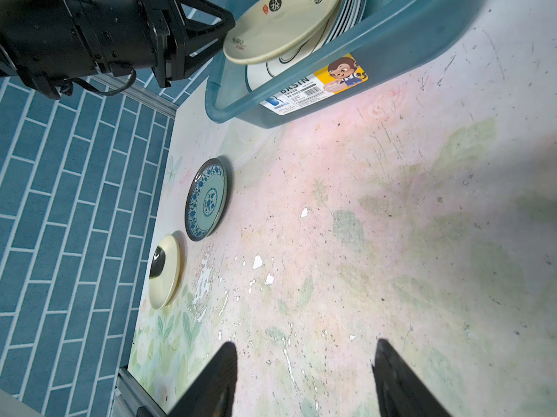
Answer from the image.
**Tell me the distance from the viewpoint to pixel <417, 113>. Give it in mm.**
I'd estimate 212mm.

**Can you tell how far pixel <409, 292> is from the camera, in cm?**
I'd estimate 18.3cm.

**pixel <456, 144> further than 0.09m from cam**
yes

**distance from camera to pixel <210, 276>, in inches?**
Somewhere near 16.4in.

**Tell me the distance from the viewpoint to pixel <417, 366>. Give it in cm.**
About 16.7cm from the camera.

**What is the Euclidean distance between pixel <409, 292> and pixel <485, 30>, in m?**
Best guess: 0.213m.

